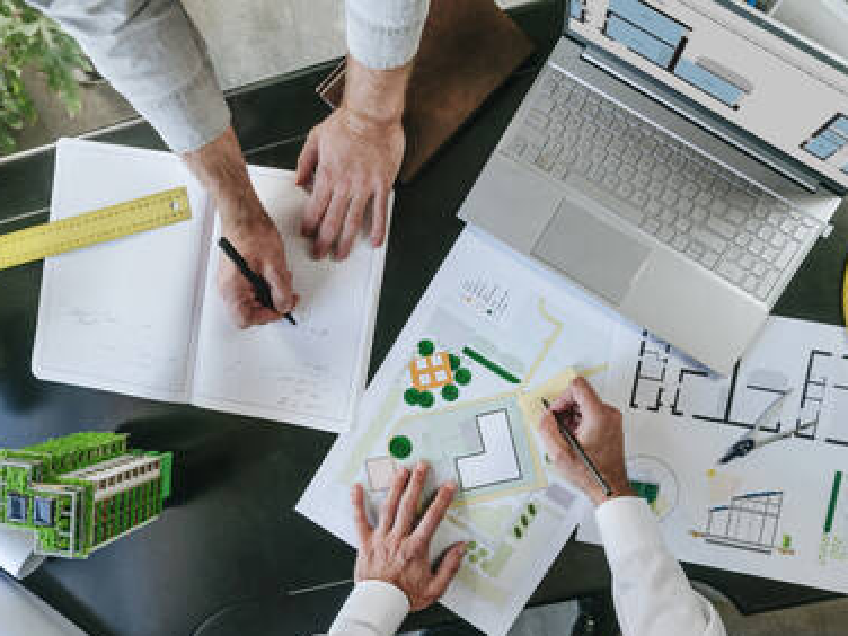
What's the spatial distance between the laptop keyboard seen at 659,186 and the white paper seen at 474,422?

34.2 centimeters

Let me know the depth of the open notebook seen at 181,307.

103.1 centimeters

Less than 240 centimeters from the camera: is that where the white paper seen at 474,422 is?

yes

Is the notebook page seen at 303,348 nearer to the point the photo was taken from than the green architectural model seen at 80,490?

no

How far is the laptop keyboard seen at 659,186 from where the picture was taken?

97.6 centimeters

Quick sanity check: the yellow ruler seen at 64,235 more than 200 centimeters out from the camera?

no

